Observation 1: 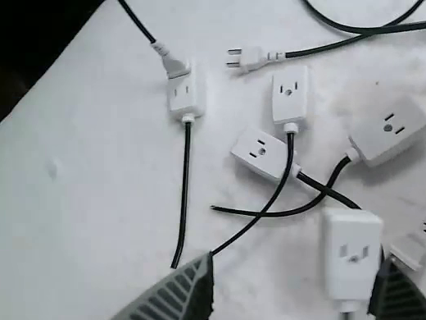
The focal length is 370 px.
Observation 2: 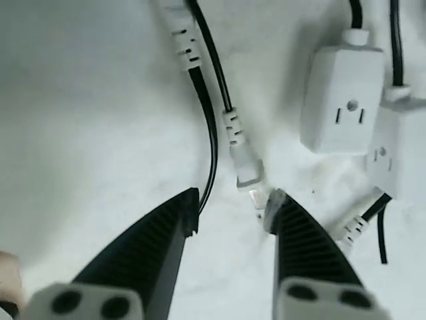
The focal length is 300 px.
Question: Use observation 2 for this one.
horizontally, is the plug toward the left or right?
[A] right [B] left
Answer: A

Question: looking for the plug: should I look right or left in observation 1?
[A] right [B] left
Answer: A

